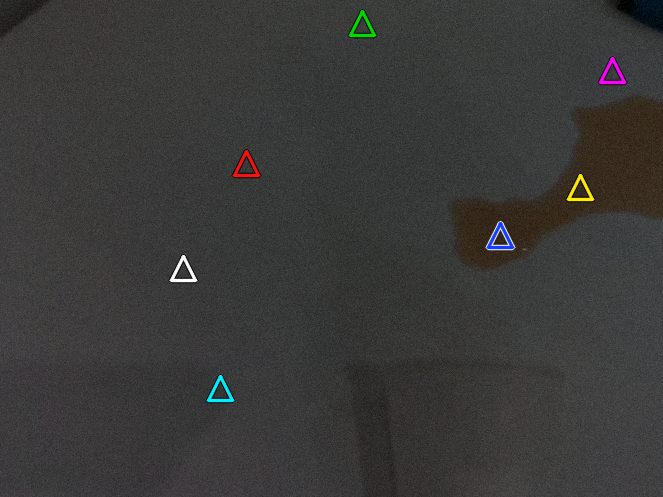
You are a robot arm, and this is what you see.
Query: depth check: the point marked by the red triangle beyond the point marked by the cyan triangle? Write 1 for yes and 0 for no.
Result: 1
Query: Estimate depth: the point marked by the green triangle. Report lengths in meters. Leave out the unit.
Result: 0.406
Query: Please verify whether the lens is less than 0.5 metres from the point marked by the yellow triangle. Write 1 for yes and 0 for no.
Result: 1
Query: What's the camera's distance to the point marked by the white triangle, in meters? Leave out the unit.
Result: 0.322
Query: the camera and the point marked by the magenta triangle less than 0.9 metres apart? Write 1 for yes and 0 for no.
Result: 1
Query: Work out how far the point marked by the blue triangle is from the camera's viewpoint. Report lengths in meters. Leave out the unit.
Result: 0.350
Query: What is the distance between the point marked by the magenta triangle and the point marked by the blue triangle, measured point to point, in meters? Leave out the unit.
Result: 0.152
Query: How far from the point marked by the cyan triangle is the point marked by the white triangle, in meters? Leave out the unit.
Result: 0.065
